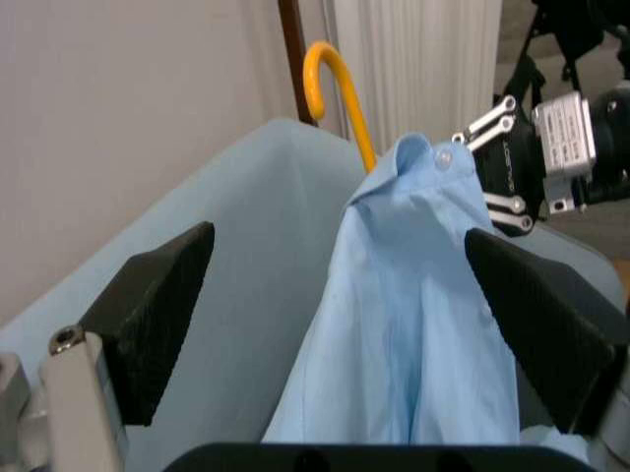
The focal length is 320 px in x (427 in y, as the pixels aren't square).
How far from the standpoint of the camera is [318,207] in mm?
751

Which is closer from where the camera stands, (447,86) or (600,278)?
(600,278)

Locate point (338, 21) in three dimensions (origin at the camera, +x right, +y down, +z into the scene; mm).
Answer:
(89, -562, 1091)

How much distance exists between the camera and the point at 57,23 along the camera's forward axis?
1.553 feet

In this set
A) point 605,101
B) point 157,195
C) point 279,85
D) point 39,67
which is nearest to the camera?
point 605,101

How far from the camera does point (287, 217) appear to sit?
0.720 meters

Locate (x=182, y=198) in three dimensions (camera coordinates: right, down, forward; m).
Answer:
(-0.231, -0.054, 0.566)

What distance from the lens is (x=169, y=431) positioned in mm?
486

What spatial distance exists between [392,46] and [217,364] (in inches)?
35.76

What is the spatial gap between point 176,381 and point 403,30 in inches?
38.71

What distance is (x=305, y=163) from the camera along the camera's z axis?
727mm

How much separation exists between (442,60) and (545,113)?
882mm

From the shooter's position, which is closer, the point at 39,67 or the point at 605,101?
the point at 605,101

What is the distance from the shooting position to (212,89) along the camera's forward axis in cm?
73.5

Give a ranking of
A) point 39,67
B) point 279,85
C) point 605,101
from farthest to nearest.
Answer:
point 279,85
point 39,67
point 605,101

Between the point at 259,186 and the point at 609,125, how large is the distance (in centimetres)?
53.8

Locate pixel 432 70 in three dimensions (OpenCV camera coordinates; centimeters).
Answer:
(38.8, -40.7, 102.1)

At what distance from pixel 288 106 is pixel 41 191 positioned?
2.199 ft

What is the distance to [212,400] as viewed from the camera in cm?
55.1

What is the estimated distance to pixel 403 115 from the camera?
3.681 feet

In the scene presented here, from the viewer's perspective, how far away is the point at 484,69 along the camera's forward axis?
950 millimetres

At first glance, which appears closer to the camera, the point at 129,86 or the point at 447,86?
the point at 129,86

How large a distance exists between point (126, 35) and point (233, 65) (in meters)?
0.273
